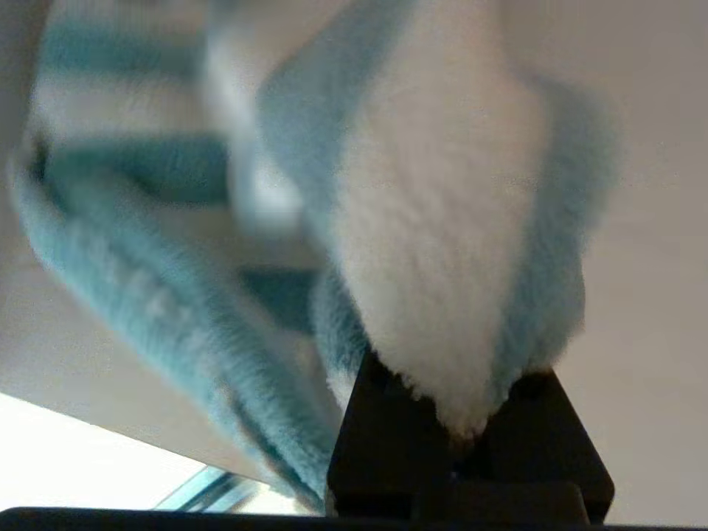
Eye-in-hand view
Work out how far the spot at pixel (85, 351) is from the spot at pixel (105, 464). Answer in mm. Around 65 millimetres, point to point.
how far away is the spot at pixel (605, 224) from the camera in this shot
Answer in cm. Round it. It's roughly 24 centimetres from the lens.
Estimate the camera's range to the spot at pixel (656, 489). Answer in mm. 251 millimetres.
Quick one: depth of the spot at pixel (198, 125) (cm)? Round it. Estimated at 21 centimetres.
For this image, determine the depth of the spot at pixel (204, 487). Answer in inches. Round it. Roughly 11 inches.
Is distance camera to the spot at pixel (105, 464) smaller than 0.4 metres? Yep
